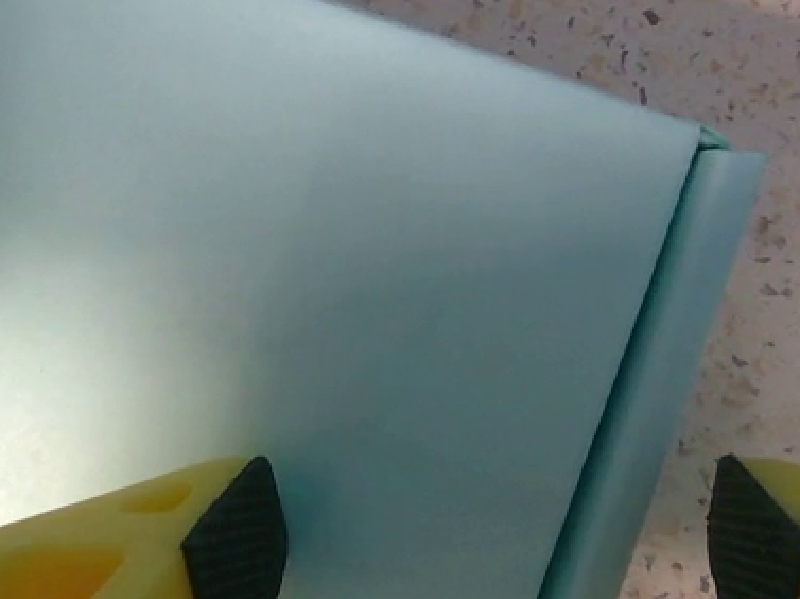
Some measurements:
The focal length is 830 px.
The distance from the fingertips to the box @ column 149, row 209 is 5 centimetres.
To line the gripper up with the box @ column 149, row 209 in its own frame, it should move 4 centimetres left and 3 centimetres up.
